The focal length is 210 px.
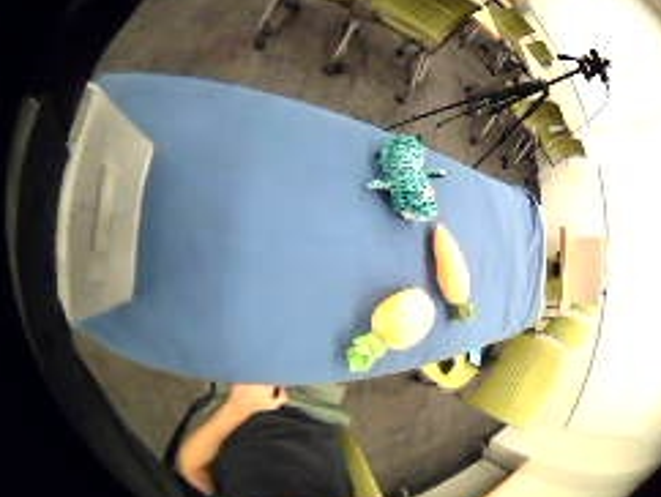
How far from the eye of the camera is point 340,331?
0.318 meters

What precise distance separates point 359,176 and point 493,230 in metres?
0.401

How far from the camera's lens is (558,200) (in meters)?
1.378

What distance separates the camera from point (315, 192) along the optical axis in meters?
0.302

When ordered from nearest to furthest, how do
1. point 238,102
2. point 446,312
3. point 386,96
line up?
1. point 238,102
2. point 446,312
3. point 386,96

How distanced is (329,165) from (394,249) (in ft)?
0.588

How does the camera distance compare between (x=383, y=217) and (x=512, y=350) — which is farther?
(x=512, y=350)

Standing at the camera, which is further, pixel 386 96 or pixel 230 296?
pixel 386 96

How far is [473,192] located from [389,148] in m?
0.282

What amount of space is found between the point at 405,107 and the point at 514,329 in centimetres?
140.2

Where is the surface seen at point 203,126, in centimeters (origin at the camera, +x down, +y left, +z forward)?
(-16.5, 18.9, 24.5)

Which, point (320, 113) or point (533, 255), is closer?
point (320, 113)

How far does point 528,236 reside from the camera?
49.1 centimetres

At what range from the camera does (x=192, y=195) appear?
0.816ft

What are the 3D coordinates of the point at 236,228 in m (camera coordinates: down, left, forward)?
(-0.026, 0.127, 0.270)

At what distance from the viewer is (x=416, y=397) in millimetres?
1362

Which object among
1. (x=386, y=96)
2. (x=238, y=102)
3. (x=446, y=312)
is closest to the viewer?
(x=238, y=102)

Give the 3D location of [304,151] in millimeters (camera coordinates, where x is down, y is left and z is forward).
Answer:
(-144, 44, 295)

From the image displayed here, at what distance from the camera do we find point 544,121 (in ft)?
2.739

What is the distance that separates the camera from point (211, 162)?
0.254m

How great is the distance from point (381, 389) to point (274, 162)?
5.082 ft

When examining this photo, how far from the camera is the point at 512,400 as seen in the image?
588mm

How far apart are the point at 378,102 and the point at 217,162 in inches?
47.98
